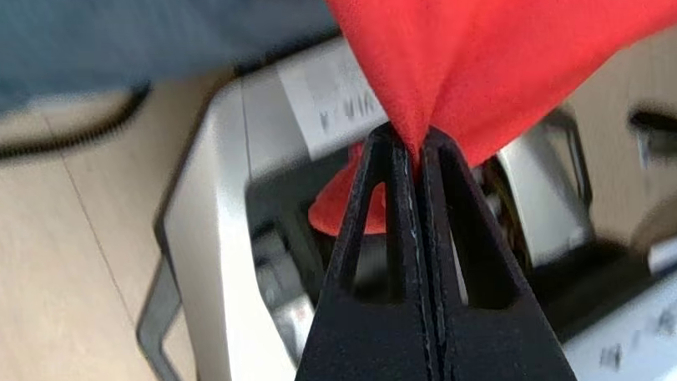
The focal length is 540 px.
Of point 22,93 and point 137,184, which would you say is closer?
point 22,93

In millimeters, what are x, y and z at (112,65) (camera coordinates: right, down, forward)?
(-114, -63, 273)

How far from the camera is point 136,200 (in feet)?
2.502

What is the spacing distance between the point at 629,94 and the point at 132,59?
91.0 cm

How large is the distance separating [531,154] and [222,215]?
1.177ft

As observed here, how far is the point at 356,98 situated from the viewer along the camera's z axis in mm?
550

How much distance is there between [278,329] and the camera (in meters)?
0.620

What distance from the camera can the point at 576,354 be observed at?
0.809 ft

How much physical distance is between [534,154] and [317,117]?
0.881 feet

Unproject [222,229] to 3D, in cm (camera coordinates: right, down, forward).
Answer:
(-11.7, 3.9, 55.9)

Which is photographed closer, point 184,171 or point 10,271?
point 184,171

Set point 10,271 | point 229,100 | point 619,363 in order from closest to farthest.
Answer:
point 619,363, point 229,100, point 10,271

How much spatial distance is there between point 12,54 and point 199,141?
298mm

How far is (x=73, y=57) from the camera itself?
0.821 feet

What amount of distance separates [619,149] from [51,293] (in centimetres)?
94.1

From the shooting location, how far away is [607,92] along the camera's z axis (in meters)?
0.916

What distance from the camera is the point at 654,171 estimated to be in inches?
38.77

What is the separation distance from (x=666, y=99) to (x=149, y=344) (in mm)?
941

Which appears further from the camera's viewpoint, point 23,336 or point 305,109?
point 23,336

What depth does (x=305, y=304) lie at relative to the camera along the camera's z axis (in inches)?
24.67

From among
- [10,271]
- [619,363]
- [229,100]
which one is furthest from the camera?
[10,271]

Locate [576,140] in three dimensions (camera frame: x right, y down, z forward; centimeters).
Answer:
(30.9, -6.5, 68.7)

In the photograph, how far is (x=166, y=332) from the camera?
0.604 meters
